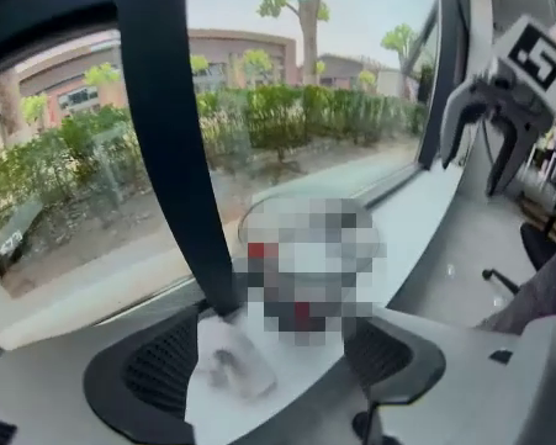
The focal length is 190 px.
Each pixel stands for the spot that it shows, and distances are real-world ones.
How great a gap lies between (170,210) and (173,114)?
0.392ft

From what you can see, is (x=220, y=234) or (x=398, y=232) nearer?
(x=220, y=234)

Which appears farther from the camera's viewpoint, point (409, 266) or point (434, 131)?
point (434, 131)

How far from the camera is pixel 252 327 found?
1.178 ft

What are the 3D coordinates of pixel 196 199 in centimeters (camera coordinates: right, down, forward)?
(-11.0, -3.2, 23.7)

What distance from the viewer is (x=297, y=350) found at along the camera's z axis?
1.062 ft

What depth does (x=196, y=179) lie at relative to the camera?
22.4cm

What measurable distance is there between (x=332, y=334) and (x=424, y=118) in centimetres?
131.3

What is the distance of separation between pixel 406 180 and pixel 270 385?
3.384 feet

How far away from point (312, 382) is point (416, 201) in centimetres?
80.3

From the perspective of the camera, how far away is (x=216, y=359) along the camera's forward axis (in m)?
0.301

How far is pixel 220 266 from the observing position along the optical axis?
1.043 feet

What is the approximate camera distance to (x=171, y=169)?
0.200 meters

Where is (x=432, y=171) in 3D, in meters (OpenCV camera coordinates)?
(0.971, -0.314, 0.966)

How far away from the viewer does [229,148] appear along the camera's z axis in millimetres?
375

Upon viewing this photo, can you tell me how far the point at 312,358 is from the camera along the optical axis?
31.1 cm
